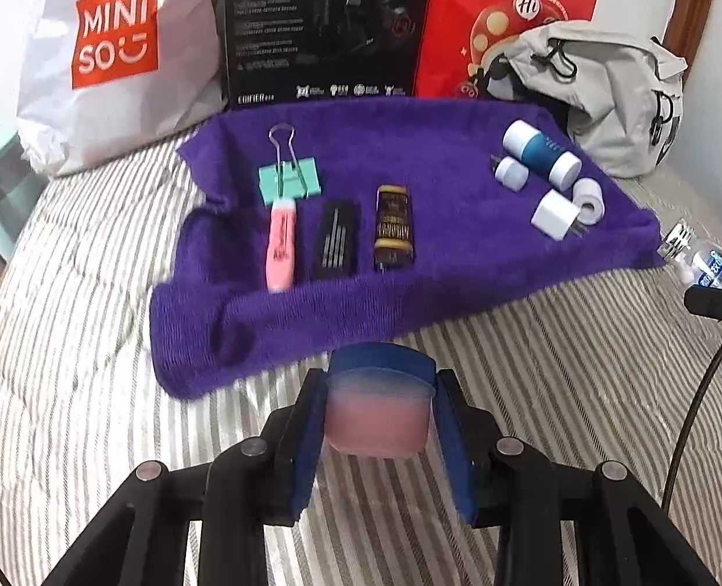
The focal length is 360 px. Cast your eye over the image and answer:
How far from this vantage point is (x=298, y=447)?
8.0 cm

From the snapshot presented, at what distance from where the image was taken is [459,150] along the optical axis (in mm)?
310

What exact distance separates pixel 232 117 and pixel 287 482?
0.288 metres

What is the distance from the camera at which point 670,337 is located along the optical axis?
7.70 inches

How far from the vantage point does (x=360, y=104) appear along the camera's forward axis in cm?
29.2

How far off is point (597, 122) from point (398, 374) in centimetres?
39.4

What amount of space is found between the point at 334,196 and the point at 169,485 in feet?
0.722

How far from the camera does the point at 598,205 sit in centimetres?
24.4

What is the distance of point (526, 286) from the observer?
203 millimetres

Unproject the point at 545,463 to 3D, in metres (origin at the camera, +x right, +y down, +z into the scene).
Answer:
(0.041, 0.039, 0.067)

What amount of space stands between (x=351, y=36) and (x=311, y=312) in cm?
31.1

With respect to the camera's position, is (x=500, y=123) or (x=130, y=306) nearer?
(x=130, y=306)

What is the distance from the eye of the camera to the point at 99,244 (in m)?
0.220

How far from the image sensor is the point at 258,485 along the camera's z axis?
0.226 ft

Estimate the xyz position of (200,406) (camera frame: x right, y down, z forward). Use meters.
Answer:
(-0.080, 0.056, 0.158)

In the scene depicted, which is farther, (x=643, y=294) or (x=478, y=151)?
(x=478, y=151)

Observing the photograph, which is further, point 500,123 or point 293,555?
point 500,123

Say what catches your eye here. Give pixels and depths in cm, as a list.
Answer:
- striped bed cover [560, 378]: 17.6 cm
- teal binder clip [289, 178]: 24.1 cm
- tape roll [588, 201]: 24.7 cm
- white charger [554, 214]: 22.9 cm
- blue-and-white bottle [542, 153]: 27.3 cm
- black stick [336, 239]: 21.0 cm
